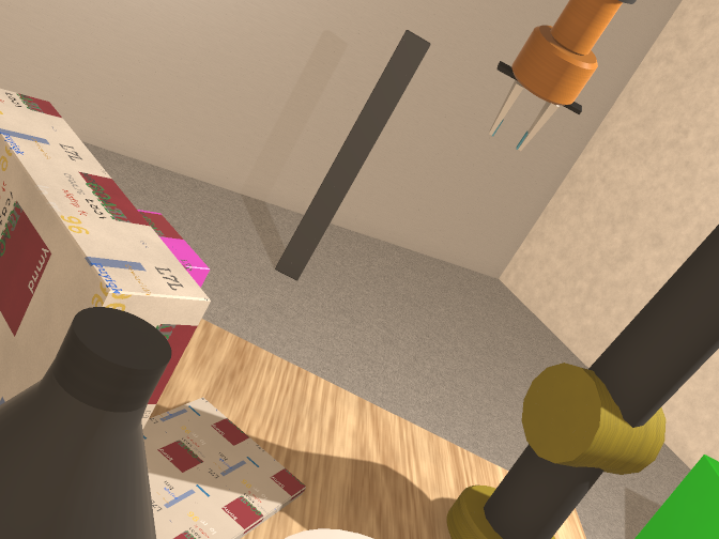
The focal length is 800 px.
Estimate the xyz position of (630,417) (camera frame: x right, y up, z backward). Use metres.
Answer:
(0.251, -0.137, -0.733)

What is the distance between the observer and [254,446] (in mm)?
760

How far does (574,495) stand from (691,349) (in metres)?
0.187

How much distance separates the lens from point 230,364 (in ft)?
2.918

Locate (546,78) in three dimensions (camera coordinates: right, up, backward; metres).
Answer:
(0.210, 0.214, -0.889)

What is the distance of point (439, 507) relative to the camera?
0.852 m

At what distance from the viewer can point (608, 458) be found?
74.0 centimetres

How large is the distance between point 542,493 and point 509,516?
0.144 feet

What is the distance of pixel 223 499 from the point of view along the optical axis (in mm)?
671

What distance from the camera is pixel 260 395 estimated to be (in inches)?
34.05

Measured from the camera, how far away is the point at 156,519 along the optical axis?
0.614 m

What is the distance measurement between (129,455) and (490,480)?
0.782m

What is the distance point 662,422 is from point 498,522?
0.190 meters

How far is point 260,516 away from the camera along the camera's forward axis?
678mm

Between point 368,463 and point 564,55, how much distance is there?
49.6 cm

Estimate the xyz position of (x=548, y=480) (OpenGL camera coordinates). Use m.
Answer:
(0.183, -0.205, -0.767)

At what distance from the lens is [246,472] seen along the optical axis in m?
0.720
